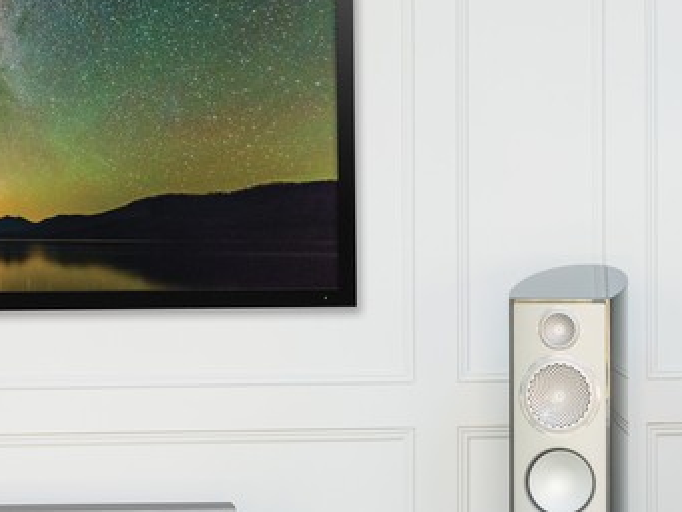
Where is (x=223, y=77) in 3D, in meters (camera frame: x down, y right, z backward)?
(-0.41, -0.27, -4.21)

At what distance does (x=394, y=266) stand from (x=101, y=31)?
2.84ft

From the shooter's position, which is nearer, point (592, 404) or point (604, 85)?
point (592, 404)

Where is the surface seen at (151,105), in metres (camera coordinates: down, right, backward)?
(-0.34, -0.43, -4.19)

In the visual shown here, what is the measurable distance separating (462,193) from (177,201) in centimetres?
68

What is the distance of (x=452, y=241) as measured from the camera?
4.30 m

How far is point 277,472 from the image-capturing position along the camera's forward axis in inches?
168

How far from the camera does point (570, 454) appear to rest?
365 cm

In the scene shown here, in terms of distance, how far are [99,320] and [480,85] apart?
1063 mm

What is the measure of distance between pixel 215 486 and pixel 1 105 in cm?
101

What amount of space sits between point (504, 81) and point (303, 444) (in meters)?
1.00

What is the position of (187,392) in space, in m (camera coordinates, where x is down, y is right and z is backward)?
(0.32, -0.36, -4.23)

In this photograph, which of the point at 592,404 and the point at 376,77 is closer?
the point at 592,404

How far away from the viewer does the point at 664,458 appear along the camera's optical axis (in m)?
4.35

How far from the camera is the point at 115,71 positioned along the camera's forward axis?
4.19 metres

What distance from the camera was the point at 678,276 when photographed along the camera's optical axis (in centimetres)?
434

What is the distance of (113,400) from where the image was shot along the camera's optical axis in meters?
4.21

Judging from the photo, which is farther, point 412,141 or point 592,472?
point 412,141

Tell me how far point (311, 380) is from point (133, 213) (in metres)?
0.57

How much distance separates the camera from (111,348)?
4219mm

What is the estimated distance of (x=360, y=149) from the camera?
4.28 m
